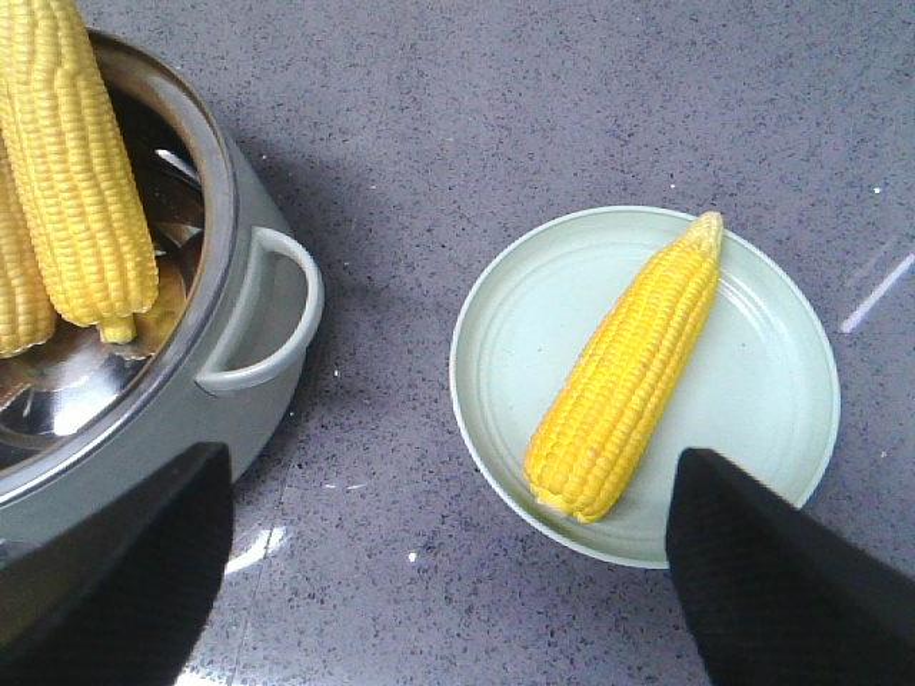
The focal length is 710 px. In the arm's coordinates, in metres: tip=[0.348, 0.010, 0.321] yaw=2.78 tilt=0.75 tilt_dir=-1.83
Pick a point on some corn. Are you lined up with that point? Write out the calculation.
Corn: at (589, 442)
Going straight down, the gripper lands at: (496, 567)
Gap right in the image ≈ 0.046 m
Gap up in the image ≈ 0.054 m
Image right, in the arm's axes = (cos(yaw), sin(yaw)) = (cos(2.78), sin(2.78)) = (-0.935, 0.354)
Image up, in the arm's axes = (-sin(yaw), cos(yaw)) = (-0.354, -0.935)
Move = gap right · image right + gap up · image up = 0.046 · (-0.935, 0.354) + 0.054 · (-0.354, -0.935) = (-0.062, -0.034) m
Target = tip + move = (0.348, 0.010) + (-0.062, -0.034) = (0.286, -0.024) m
Length of the move = √((-0.062)² + (-0.034)²) = 0.071 m
Lined up (within 0.02 m)? 0.071 ≥ 0.02, so no
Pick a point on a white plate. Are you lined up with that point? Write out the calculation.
White plate: at (754, 399)
Going straight down, the gripper lands at: (496, 567)
Gap right in the image ≈ 0.140 m
Gap up in the image ≈ 0.086 m
Image right, in the arm's axes = (cos(yaw), sin(yaw)) = (cos(2.78), sin(2.78)) = (-0.935, 0.354)
Image up, in the arm's axes = (-sin(yaw), cos(yaw)) = (-0.354, -0.935)
Move = gap right · image right + gap up · image up = 0.140 · (-0.935, 0.354) + 0.086 · (-0.354, -0.935) = (-0.161, -0.031) m
Target = tip + move = (0.348, 0.010) + (-0.161, -0.031) = (0.187, -0.021) m
Length of the move = √((-0.161)² + (-0.031)²) = 0.164 m
Lined up (within 0.02 m)? 0.164 ≥ 0.02, so no
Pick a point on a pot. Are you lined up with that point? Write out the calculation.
Pot: at (215, 378)
Going straight down, the gripper lands at: (496, 567)
Gap right in the image ≈ -0.108 m
Gap up in the image ≈ 0.065 m
Image right, in the arm's axes = (cos(yaw), sin(yaw)) = (cos(2.78), sin(2.78)) = (-0.935, 0.354)
Image up, in the arm's axes = (-sin(yaw), cos(yaw)) = (-0.354, -0.935)
Move = gap right · image right + gap up · image up = -0.108 · (-0.935, 0.354) + 0.065 · (-0.354, -0.935) = (0.078, -0.099) m
Target = tip + move = (0.348, 0.010) + (0.078, -0.099) = (0.426, -0.089) m
Length of the move = √(0.078² + (-0.099)²) = 0.126 m
Lined up (within 0.02 m)? 0.126 ≥ 0.02, so no
